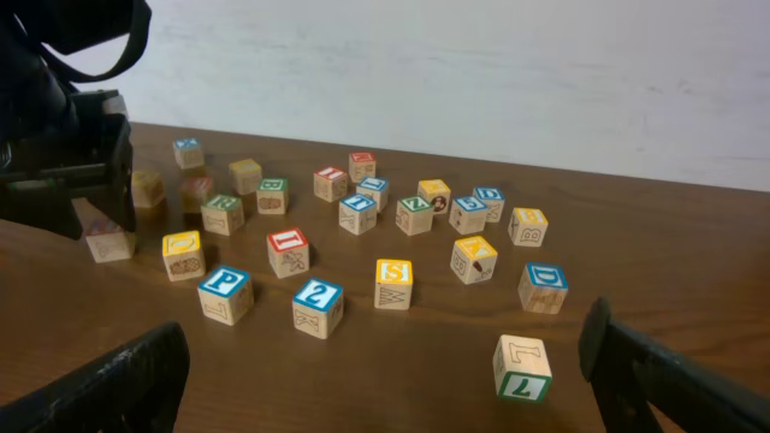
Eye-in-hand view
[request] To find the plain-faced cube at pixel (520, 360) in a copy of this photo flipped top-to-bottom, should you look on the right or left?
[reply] Right
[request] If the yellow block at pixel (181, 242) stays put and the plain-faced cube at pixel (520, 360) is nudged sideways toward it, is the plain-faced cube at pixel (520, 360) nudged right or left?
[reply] Left
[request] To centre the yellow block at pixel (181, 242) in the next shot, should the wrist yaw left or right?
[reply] Left
